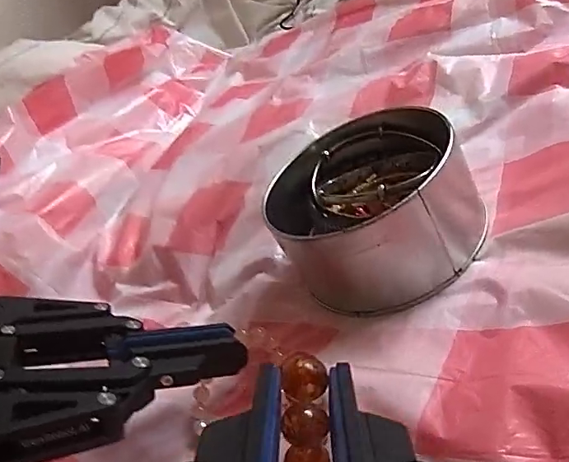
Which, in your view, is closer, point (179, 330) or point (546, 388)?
point (546, 388)

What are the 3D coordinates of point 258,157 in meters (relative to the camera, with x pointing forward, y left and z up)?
(0.353, 0.019, 0.051)

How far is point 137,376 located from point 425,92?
256mm

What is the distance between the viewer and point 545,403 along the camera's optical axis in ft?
0.45

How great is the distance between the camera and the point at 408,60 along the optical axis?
369 mm

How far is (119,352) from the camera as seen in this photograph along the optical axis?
213mm

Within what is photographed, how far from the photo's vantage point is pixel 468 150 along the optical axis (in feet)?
0.88

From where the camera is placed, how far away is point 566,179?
0.651ft

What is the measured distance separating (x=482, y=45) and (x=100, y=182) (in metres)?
0.36

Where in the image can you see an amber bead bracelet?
(305, 446)

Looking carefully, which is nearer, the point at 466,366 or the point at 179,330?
the point at 466,366

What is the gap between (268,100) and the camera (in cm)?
43.8

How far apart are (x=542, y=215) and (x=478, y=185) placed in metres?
0.05

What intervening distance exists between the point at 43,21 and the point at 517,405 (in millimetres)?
963

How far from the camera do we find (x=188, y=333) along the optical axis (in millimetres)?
223

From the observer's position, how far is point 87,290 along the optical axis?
1.362 ft

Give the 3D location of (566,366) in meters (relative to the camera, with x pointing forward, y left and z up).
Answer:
(0.140, -0.091, -0.043)

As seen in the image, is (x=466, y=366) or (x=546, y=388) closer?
(x=546, y=388)
